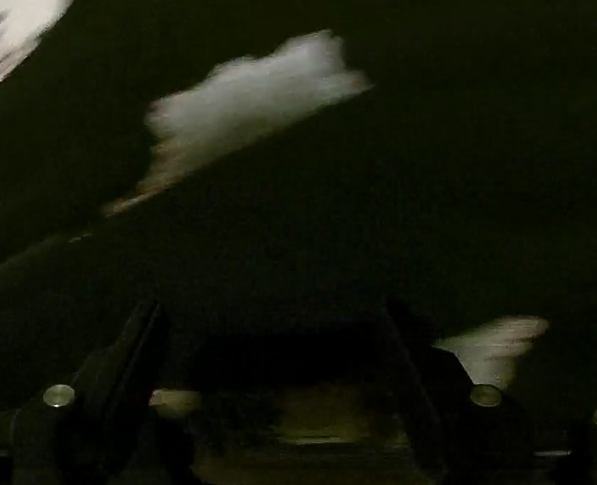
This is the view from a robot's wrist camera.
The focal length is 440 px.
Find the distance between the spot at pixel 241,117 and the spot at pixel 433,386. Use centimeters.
About 17.3 cm, straight-line.
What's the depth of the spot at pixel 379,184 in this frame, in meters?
0.186 m, roughly.
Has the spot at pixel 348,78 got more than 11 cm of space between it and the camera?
yep
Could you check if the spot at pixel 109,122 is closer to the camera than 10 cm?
nope
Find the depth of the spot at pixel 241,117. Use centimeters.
It's 21.7 cm away.
